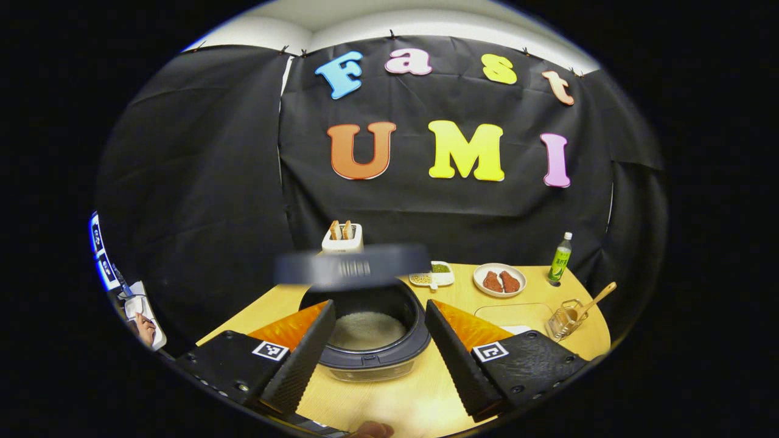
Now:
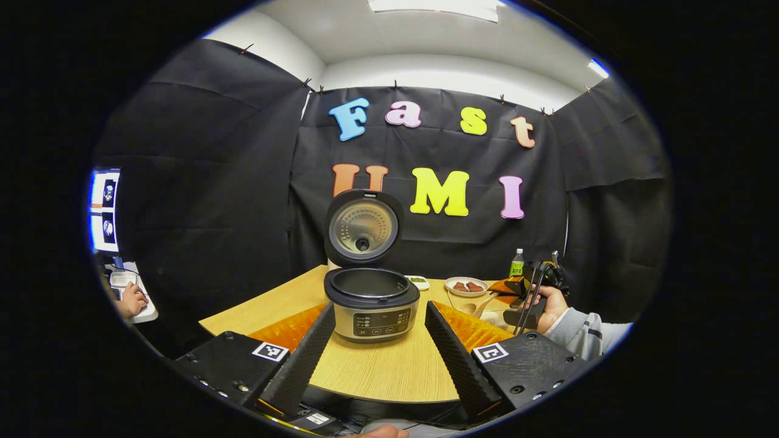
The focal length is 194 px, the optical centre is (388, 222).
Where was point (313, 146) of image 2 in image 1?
[301, 112]
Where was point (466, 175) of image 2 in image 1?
[499, 129]
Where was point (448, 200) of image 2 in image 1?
[478, 160]
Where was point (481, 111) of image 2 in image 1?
[506, 59]
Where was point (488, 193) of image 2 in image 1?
[527, 153]
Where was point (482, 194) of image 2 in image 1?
[520, 155]
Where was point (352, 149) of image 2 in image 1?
[349, 108]
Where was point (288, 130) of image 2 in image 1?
[268, 101]
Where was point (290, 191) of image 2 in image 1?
[282, 166]
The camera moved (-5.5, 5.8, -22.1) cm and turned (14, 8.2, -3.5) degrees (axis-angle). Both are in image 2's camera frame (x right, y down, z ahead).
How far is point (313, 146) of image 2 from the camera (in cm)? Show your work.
Match in image 1: (301, 112)
Lens distortion: too large to triangulate
Estimated depth: about 103.5 cm
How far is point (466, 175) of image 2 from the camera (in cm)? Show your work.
Match in image 1: (499, 129)
Lens distortion: too large to triangulate
Estimated depth: about 101.0 cm
